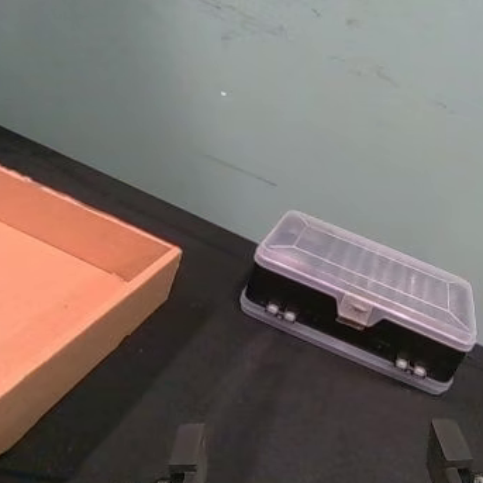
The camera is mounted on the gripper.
Q1. What's the biggest dimension of the case in mm? Leave out the unit.
A1. 156

